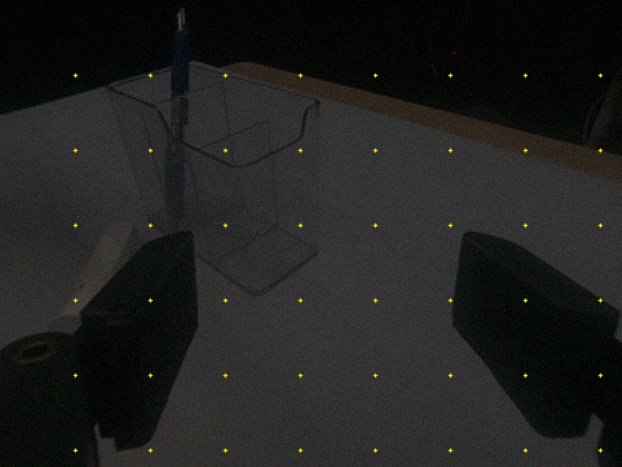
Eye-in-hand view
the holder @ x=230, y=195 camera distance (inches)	8.2
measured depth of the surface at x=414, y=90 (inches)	73.7
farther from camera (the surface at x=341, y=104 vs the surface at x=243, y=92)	surface at x=341, y=104
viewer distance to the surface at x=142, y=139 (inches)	9.8
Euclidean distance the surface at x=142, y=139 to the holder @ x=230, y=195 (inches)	3.2
